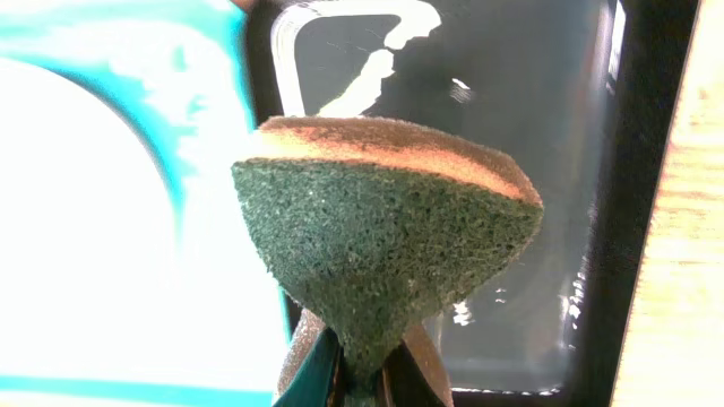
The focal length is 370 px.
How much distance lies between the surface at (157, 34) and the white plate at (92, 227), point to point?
Looks like 15.0 cm.

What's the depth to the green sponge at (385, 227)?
It's about 6.7 cm away.

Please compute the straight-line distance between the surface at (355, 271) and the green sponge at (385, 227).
roughly 1.1 cm

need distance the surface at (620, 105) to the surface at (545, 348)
I get 15.8 cm.

